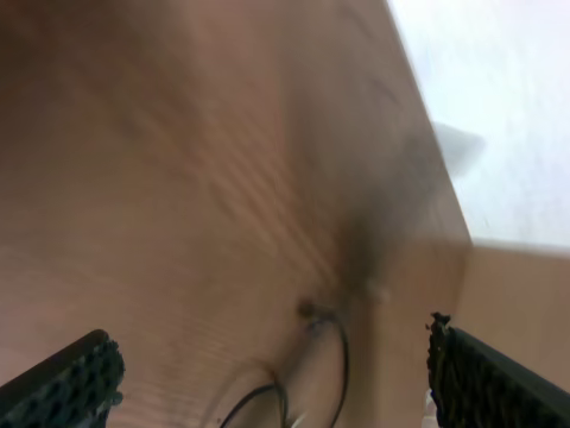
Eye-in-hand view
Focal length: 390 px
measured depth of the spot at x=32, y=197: 18.8cm
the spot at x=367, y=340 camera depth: 53.9cm
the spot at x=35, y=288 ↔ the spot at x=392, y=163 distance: 47.2cm
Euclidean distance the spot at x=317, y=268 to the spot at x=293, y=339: 7.7cm
